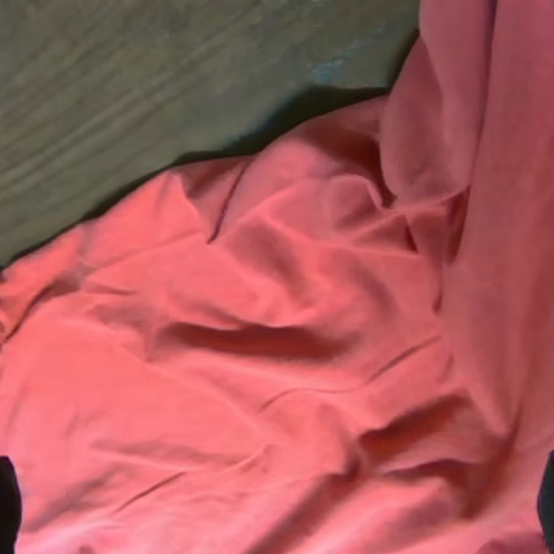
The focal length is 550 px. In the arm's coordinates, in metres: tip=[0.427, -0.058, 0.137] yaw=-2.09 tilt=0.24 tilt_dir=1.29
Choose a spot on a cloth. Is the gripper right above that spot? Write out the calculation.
Cloth: pixel (277, 375)
Going straight down, the gripper lands at: (361, 222)
Gap right in the image ≈ -0.036 m
Gap up in the image ≈ -0.086 m
Image right, in the arm's axes = (cos(yaw), sin(yaw)) = (cos(-2.09), sin(-2.09)) = (-0.496, -0.868)
Image up, in the arm's axes = (-sin(yaw), cos(yaw)) = (0.868, -0.496)
Move = gap right × image right + gap up × image up = -0.036 × (-0.496, -0.868) + (-0.086) × (0.868, -0.496) = (-0.057, 0.074) m
New position = tip + move = (0.427, -0.058) + (-0.057, 0.074) = (0.370, 0.016) m
Length of the move = √((-0.057)² + 0.074²) = 0.093 m
Lined up (within 0.02 m)? 0.093 ≥ 0.02, so no
